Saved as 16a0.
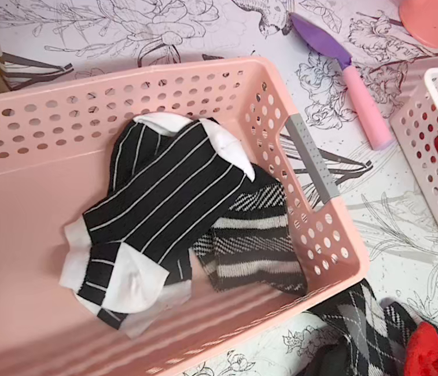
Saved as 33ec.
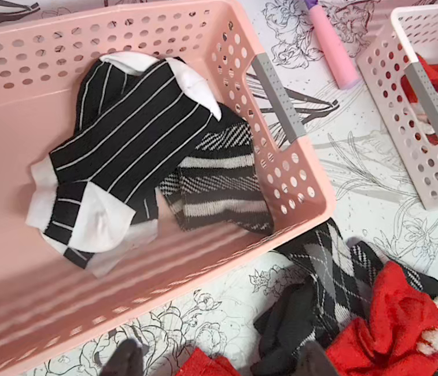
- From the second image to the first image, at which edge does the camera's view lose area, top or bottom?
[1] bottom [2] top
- 1
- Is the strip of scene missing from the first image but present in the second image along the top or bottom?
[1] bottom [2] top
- 1
